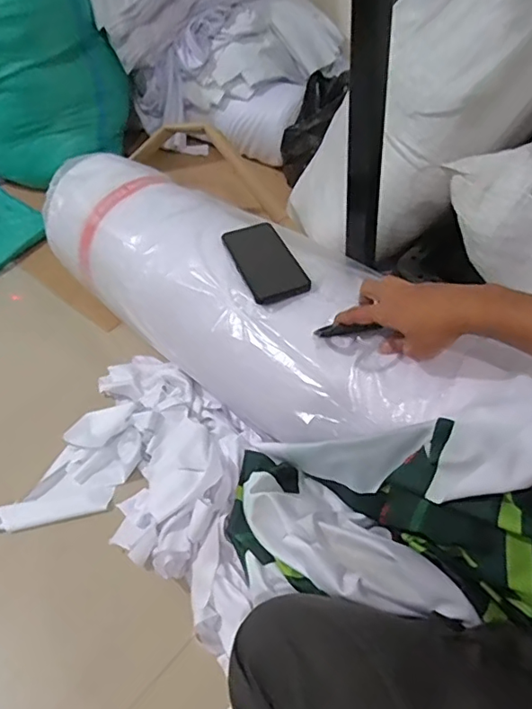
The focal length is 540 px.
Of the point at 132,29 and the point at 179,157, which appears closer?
the point at 132,29

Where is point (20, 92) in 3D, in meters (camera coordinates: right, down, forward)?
(-0.554, -0.591, 1.207)

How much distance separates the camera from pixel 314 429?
0.641m

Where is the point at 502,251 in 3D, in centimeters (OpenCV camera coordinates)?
(27.1, -11.8, 61.3)

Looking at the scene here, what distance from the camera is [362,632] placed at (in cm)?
48.2

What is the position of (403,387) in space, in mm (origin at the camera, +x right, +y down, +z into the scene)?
(152, 37, 596)

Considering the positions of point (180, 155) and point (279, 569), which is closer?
point (279, 569)

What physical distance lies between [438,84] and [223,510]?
1.947 ft

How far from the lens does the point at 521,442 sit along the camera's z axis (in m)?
0.501

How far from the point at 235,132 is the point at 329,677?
119.7 centimetres

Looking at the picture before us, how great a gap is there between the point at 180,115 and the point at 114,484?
0.988m

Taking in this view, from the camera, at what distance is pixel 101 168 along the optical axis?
96.8cm

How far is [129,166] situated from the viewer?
986 millimetres

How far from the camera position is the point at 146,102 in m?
1.379

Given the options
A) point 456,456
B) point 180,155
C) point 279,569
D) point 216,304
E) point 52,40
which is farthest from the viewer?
point 180,155

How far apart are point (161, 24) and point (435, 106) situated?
31.68 inches

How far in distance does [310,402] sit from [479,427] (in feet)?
0.642

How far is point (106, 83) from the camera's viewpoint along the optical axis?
4.168 feet

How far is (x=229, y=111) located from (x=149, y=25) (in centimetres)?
24.8

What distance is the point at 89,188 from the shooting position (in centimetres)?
92.5

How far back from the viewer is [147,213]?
0.829 metres

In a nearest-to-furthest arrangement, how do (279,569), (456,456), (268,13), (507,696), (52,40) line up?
(507,696) → (456,456) → (279,569) → (52,40) → (268,13)

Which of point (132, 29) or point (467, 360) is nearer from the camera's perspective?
point (467, 360)
